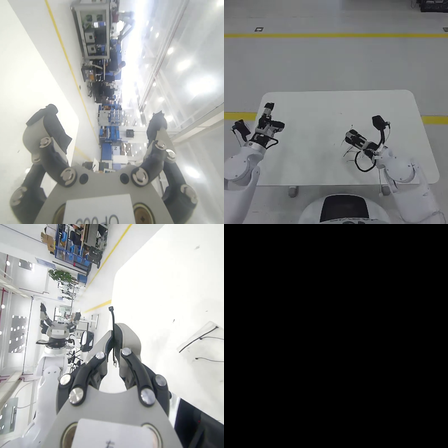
The point at (x=81, y=280) and the table near (x=171, y=277) sit about 5.12 meters from each other.
The range from the camera to the table near (x=171, y=277) is 0.30 meters.
Weighing the point at (x=33, y=230) against the point at (x=3, y=292) for camera distance, the nearer is the point at (x=33, y=230).
From the viewpoint of this photo, the point at (x=101, y=343) is 0.10 meters away.
